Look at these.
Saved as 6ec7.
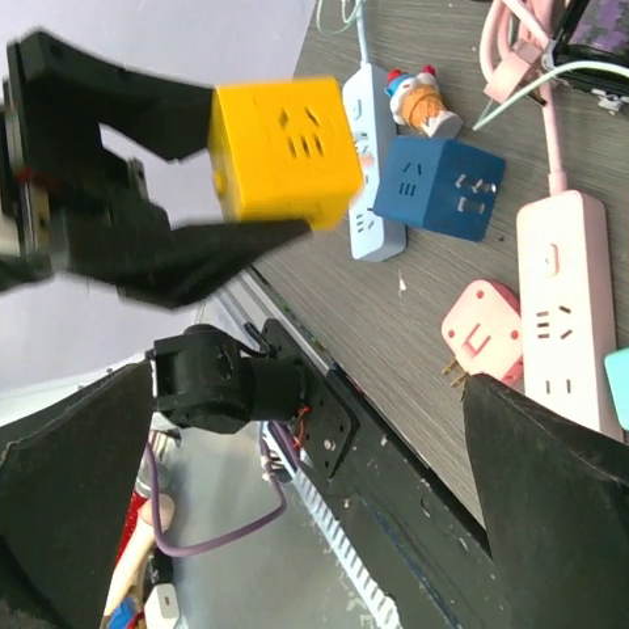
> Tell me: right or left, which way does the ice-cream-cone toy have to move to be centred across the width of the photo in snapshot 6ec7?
left
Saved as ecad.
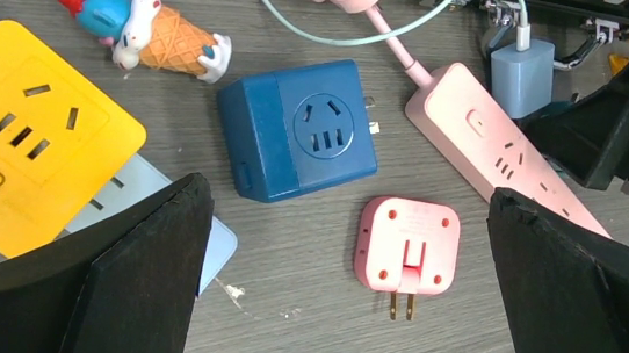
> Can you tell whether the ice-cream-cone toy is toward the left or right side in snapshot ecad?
left
